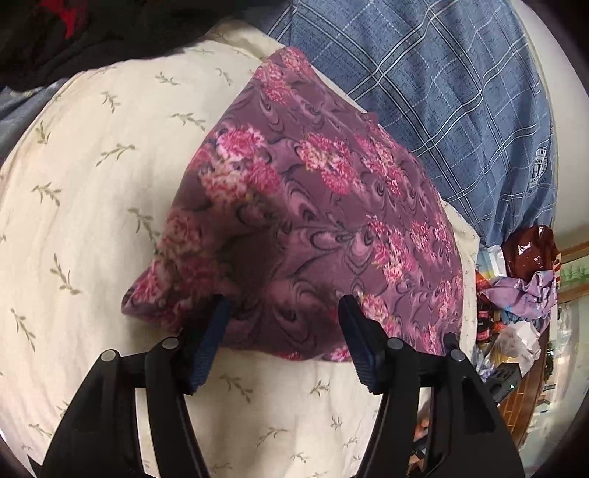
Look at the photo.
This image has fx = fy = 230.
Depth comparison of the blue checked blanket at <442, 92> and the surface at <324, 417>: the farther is the blue checked blanket at <442, 92>.
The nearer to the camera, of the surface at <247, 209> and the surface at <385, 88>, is the surface at <247, 209>.
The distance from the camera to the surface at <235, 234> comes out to 4 inches.
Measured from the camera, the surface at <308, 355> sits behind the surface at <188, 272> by 1 inch.
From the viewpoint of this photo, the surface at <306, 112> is 7 inches away.
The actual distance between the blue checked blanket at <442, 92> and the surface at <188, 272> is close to 15 inches.
